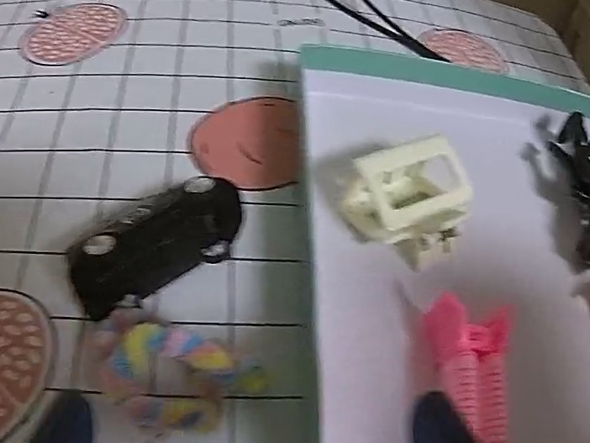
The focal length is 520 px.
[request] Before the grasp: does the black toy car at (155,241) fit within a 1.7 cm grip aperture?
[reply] no
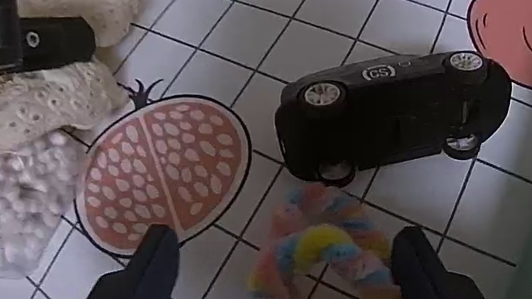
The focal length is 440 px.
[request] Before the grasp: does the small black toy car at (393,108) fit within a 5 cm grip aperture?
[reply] yes
